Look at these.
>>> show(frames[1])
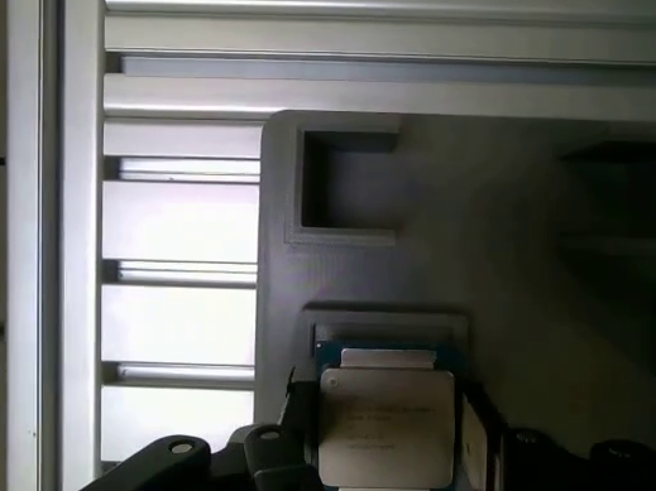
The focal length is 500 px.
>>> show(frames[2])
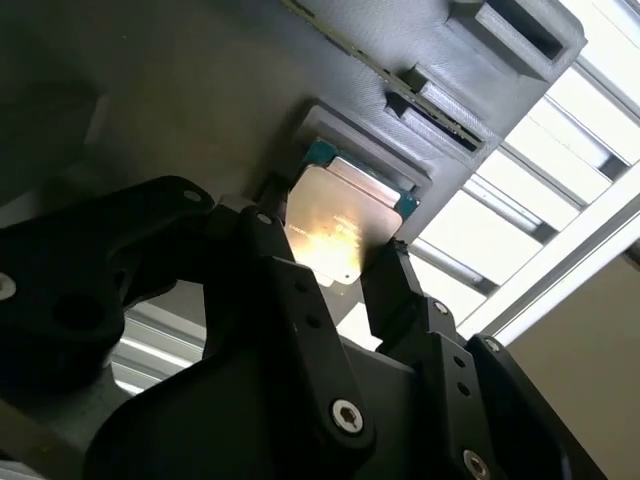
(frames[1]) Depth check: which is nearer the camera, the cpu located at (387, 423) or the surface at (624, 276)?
the cpu located at (387, 423)

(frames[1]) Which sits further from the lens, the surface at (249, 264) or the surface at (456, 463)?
the surface at (249, 264)

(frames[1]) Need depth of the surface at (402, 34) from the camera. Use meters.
~0.185 m

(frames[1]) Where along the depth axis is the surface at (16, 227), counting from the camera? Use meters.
~0.195 m

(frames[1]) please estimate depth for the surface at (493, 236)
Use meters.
~0.180 m

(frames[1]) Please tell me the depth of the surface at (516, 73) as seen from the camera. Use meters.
~0.185 m

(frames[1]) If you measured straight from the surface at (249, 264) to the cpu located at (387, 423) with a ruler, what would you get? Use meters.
~0.078 m

